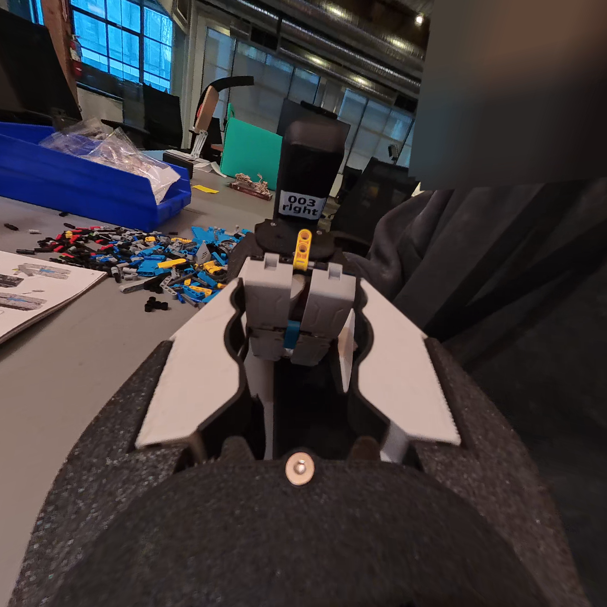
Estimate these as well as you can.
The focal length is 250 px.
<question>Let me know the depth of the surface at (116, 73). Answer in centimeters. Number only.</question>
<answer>464.7</answer>
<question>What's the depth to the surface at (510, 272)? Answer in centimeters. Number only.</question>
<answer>20.6</answer>
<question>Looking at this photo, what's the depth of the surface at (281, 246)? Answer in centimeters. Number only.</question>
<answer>21.6</answer>
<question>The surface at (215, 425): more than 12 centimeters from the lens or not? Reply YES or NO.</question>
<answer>NO.</answer>
